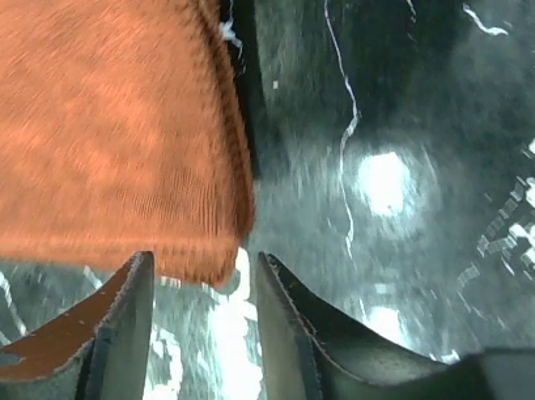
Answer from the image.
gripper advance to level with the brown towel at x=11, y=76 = 7 centimetres
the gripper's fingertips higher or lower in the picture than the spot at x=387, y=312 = higher
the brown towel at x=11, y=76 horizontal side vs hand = left
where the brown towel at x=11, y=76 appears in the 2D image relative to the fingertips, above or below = above
